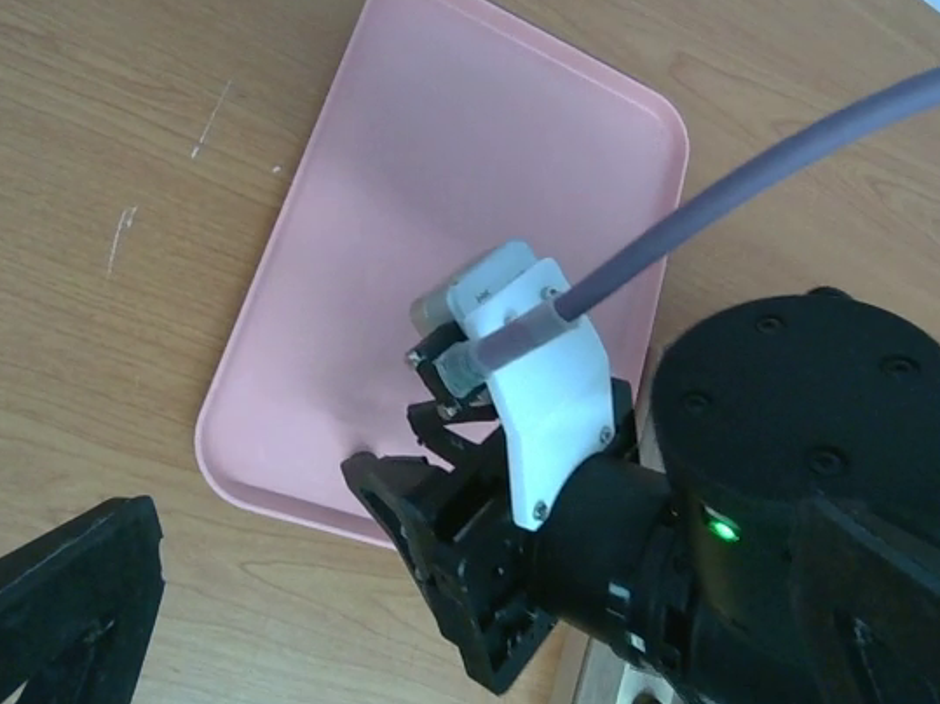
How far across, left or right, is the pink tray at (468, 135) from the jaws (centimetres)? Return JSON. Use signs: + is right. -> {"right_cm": -0.5}
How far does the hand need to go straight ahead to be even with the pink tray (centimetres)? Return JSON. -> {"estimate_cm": 32.6}
